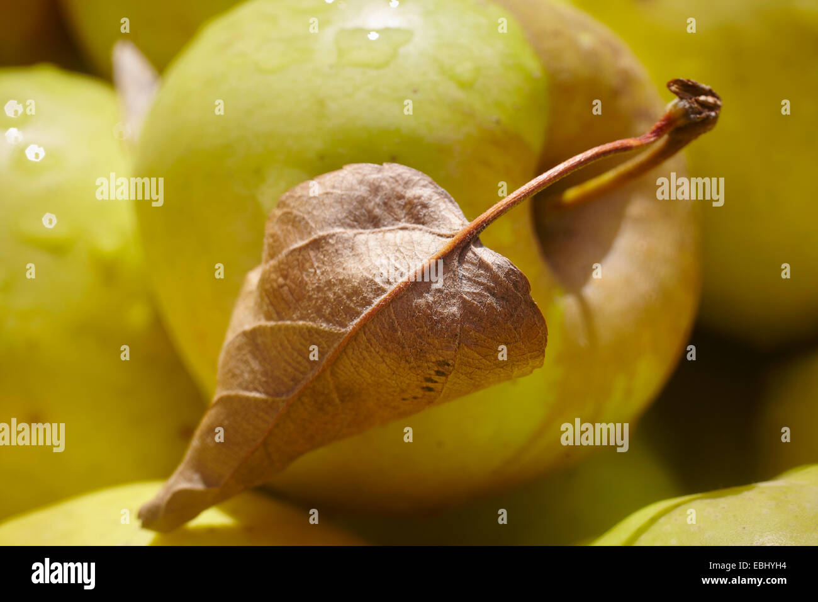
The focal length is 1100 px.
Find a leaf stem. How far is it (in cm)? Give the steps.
Pixel: (667, 128)
Opposite edges: (437, 254), (719, 99)
Apparent span = sqrt((719 - 437)^2 + (254 - 99)^2) = 322 px
Real span: about 4.0 cm
Depth = focal length * real span / apparent span = 1100 * 4.0 / 322 = 13.7 cm
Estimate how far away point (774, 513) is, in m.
0.131
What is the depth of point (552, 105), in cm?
15.3
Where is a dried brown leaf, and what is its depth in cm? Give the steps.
Pixel: (352, 331)
Opposite edges: (140, 511), (467, 223)
Apparent span = sqrt((467 - 140)^2 + (511 - 223)^2) = 436 px
Real span: about 5.0 cm
Depth = focal length * real span / apparent span = 1100 * 5.0 / 436 = 12.6 cm
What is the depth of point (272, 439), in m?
0.133
